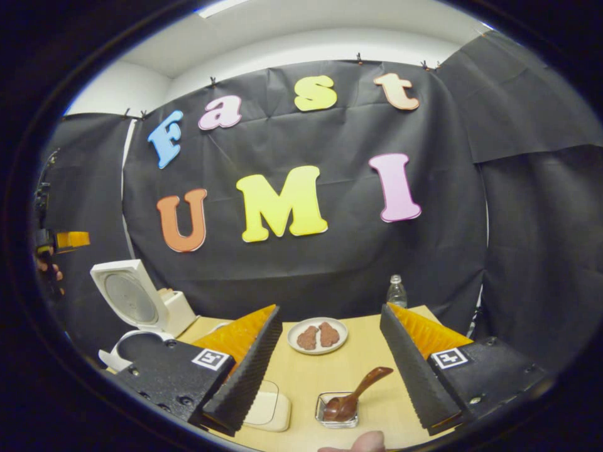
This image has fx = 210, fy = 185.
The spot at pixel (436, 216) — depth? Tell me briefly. Somewhere near 28.6 inches.
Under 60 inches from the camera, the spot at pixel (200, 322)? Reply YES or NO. YES.
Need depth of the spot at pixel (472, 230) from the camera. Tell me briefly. Roughly 26.6 inches.
